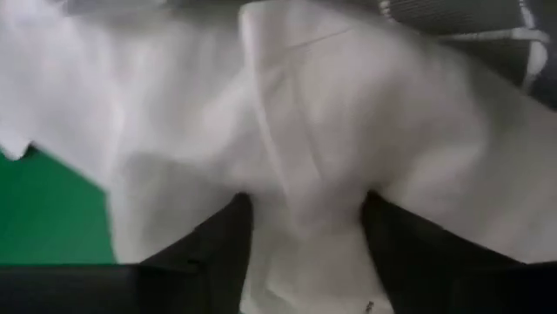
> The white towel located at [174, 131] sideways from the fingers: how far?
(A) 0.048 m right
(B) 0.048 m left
(B) 0.048 m left
